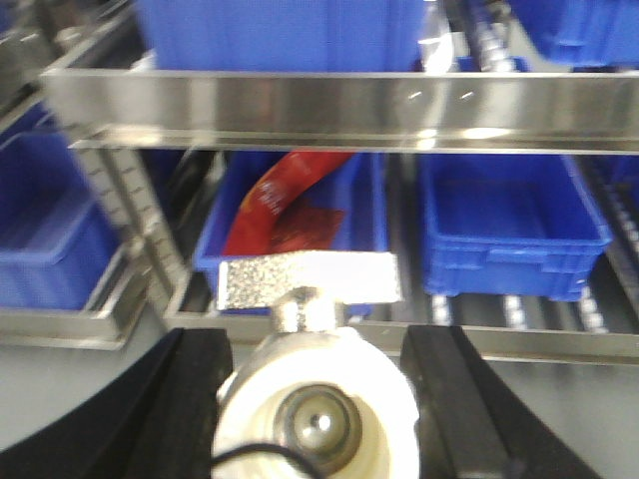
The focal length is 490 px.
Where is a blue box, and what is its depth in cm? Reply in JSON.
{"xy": [515, 225], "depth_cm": 116.9}
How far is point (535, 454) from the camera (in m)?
0.072
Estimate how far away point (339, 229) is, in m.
1.147
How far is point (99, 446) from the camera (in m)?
0.069
